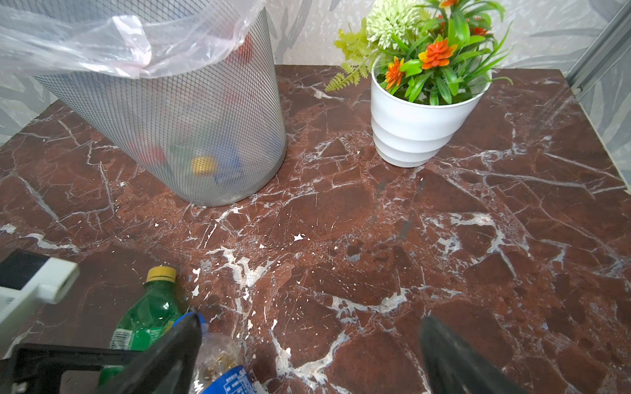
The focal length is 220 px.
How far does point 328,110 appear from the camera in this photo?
0.424m

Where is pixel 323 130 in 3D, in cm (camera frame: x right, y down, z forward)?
(2.9, -11.5, 39.8)

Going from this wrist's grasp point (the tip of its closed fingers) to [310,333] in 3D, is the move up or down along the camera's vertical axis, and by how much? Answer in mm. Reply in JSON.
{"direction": "down", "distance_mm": 86}

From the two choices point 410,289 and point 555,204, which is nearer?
point 410,289

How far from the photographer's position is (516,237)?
0.267 meters

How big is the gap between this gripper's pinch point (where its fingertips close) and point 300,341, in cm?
17.1

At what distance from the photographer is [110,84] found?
0.169m

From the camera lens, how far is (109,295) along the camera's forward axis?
28.7cm

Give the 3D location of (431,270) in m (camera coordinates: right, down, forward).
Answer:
(0.145, 0.078, 0.259)

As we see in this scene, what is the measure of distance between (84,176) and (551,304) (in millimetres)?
697

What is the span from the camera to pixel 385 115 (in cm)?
27.1

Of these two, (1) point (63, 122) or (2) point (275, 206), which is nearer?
(2) point (275, 206)

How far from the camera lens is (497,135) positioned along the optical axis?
348mm

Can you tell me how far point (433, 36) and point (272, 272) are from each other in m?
0.305

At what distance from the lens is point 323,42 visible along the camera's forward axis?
496mm

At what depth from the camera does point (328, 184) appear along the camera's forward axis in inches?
13.29

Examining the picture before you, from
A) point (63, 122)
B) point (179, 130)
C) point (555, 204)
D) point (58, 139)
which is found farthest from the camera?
point (63, 122)

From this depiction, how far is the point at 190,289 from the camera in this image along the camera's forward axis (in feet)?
0.916

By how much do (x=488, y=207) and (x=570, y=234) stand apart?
0.084 meters

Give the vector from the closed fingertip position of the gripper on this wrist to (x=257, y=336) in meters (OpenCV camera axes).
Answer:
(-0.054, 0.091, 0.150)

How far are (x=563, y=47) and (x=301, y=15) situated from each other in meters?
0.491

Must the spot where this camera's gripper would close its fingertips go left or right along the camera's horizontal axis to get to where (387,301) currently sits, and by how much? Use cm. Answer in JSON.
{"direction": "right", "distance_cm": 9.0}

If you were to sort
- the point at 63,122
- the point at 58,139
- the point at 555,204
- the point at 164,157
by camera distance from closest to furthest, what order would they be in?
1. the point at 164,157
2. the point at 555,204
3. the point at 58,139
4. the point at 63,122

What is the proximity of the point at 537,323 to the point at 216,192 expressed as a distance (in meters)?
0.388

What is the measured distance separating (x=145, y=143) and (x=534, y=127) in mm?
538

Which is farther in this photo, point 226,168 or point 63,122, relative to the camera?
point 63,122

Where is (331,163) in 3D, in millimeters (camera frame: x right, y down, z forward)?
(38, -52, 357)
